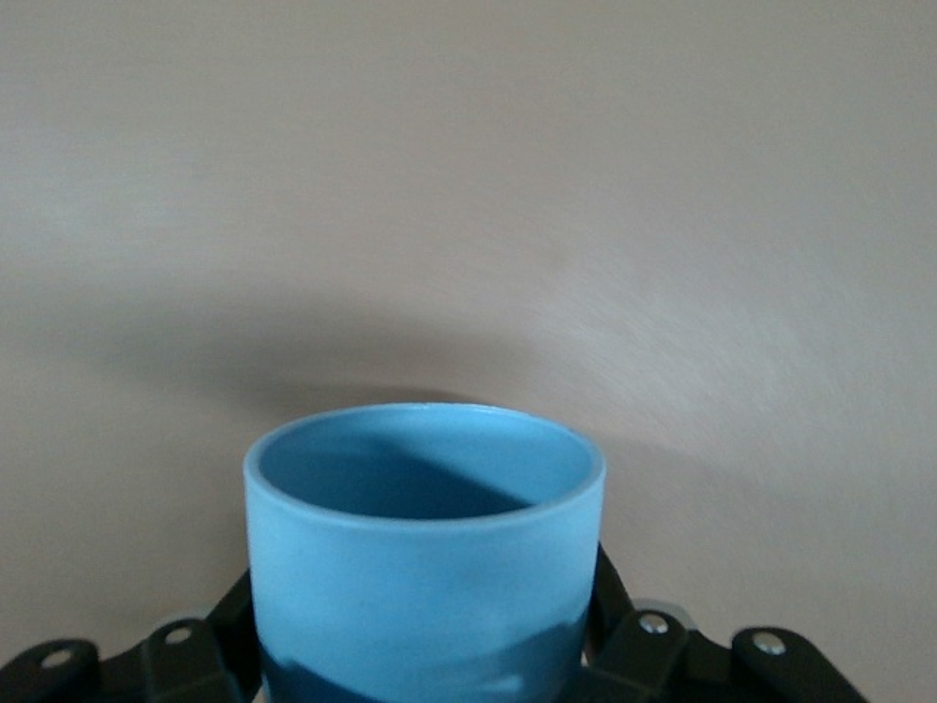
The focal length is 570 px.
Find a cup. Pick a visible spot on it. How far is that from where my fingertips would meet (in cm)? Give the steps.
Where the fingertips would meet: at (434, 560), depth ≈ 16.4 cm
Cup: at (425, 533), depth ≈ 9.2 cm
Ahead = object depth − fingertip depth = 9.2 − 16.4 = -7.2 cm
Right of the fingertips ≈ 0.3 cm
Down from the fingertips ≈ -3.1 cm
Total distance = √(ahead² + right² + down²) = √((-7.2)² + 0.3² + (-3.1)²) = 7.8 cm
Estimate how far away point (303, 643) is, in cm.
10.0
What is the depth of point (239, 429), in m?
0.21
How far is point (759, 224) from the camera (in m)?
0.20
